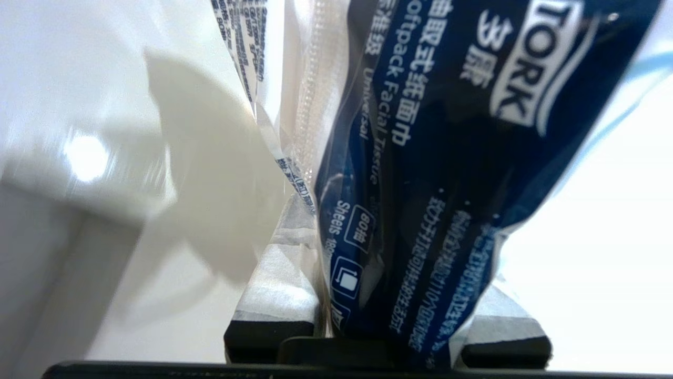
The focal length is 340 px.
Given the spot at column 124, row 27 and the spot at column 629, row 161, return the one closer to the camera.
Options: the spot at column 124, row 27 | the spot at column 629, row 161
the spot at column 124, row 27

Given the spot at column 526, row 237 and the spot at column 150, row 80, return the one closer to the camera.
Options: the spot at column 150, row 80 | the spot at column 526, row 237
the spot at column 150, row 80

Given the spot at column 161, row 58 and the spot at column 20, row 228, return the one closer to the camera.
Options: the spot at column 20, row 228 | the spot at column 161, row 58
the spot at column 161, row 58

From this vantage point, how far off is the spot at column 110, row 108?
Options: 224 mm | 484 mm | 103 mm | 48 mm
224 mm

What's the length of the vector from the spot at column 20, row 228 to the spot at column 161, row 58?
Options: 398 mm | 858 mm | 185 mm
185 mm

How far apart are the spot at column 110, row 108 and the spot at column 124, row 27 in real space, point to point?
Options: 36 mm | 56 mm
56 mm

